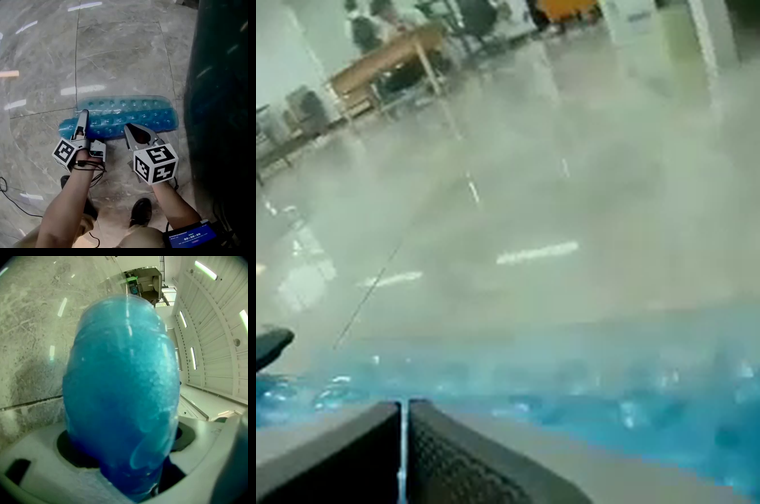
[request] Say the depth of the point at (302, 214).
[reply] Roughly 728 mm.
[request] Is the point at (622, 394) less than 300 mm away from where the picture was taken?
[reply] Yes.
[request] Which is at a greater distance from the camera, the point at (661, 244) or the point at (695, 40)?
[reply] The point at (695, 40).
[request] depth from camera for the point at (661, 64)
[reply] Roughly 750 mm.
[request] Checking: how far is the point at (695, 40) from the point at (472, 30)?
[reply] Roughly 3447 mm.
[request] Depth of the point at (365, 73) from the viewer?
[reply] Roughly 1938 mm.
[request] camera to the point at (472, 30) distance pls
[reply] Roughly 3377 mm.
